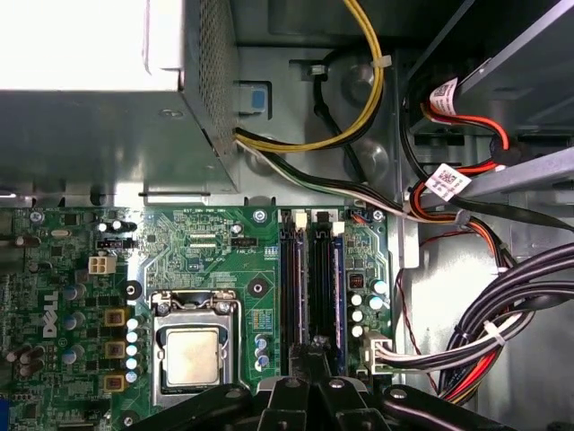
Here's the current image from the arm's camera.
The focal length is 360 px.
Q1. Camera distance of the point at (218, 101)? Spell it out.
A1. Fourteen centimetres

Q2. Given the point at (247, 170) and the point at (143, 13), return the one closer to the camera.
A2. The point at (143, 13)

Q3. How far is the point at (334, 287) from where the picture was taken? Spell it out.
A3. Twenty centimetres

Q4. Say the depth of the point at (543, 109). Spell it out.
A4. Nineteen centimetres

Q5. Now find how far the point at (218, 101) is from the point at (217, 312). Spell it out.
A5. Twelve centimetres

